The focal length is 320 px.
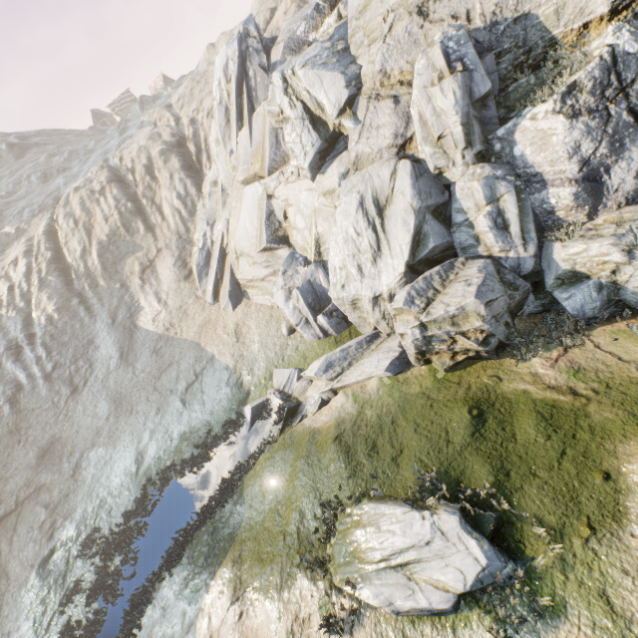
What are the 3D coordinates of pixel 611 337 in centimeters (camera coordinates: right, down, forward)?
(744, 47, 811)

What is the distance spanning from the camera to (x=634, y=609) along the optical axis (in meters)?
4.96

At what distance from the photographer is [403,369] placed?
11453 mm

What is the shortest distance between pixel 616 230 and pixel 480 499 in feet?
24.8

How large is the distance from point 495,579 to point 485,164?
10.8 metres

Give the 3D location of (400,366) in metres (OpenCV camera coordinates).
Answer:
(2.92, 1.70, 11.48)

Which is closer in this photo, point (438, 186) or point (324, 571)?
point (324, 571)

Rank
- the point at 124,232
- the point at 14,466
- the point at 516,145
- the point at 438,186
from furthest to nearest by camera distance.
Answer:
the point at 124,232 > the point at 14,466 > the point at 438,186 > the point at 516,145

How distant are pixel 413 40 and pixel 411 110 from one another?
2530 mm

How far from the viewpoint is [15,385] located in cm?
2431

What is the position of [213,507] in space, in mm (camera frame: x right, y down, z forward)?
(-4348, 7809, 13188)

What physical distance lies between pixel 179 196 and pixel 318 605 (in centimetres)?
3031

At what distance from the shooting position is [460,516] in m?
6.78

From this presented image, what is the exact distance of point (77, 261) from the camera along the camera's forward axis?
98.8 ft

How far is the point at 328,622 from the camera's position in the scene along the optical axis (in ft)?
23.1

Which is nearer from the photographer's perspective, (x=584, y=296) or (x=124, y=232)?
(x=584, y=296)

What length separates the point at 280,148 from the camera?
1770 cm

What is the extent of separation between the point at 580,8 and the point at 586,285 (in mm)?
7517

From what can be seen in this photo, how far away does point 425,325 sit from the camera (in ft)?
32.5

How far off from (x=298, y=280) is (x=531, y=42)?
12.1 m

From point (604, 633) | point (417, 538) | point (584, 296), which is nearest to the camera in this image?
point (604, 633)

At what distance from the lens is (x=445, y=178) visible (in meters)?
11.5

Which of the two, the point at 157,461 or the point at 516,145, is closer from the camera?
the point at 516,145
